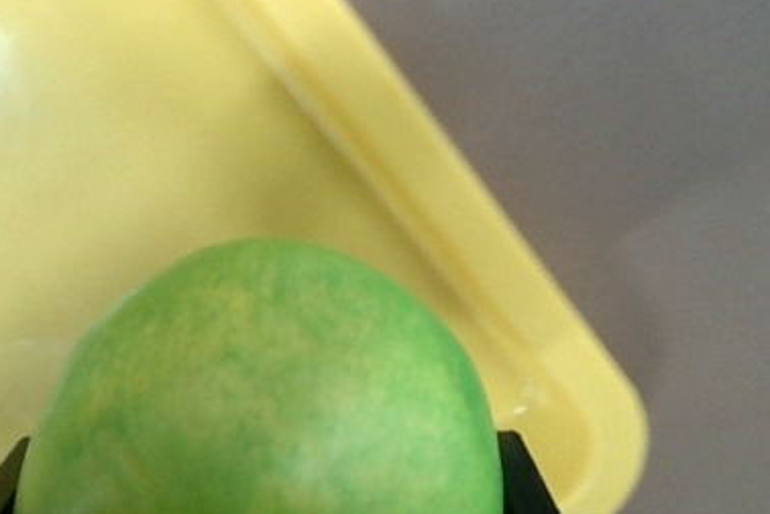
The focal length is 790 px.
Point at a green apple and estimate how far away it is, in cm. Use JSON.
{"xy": [261, 470], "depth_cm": 10.5}
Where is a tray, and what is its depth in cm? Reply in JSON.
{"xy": [7, 52], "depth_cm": 19.3}
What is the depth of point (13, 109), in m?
0.198
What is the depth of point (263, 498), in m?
0.104
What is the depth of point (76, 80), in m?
0.196
